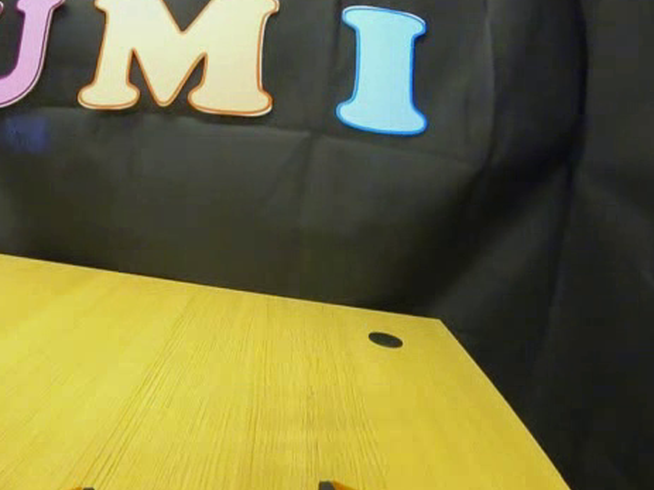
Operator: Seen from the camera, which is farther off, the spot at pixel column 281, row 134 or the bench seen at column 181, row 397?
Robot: spot at pixel column 281, row 134
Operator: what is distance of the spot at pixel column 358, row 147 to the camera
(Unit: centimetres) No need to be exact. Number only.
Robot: 84
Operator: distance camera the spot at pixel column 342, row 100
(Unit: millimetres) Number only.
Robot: 824
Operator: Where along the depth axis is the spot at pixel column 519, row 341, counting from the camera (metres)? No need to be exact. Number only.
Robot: 0.93
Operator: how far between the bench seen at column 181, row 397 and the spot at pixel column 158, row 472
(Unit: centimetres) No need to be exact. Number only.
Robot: 13
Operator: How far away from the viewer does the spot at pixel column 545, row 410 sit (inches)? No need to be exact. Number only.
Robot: 36
